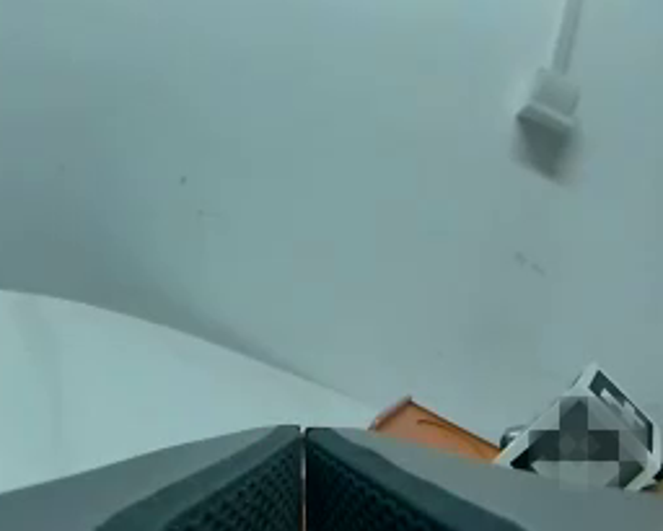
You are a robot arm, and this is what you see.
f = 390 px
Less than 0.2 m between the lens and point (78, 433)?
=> no
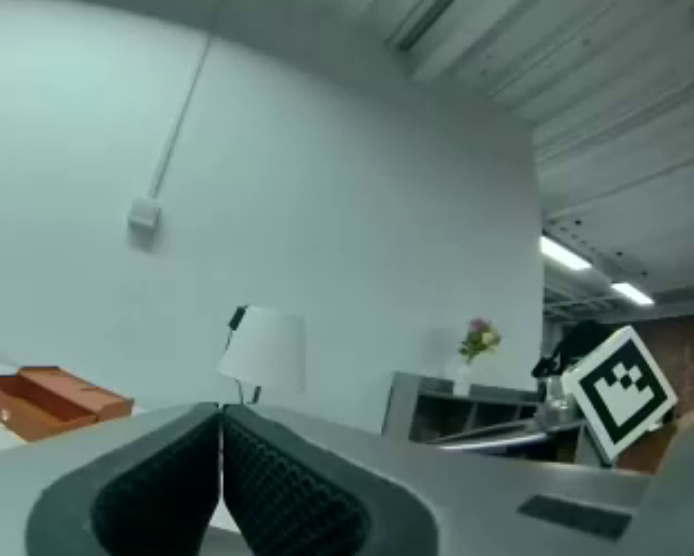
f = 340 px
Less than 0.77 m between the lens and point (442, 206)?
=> no
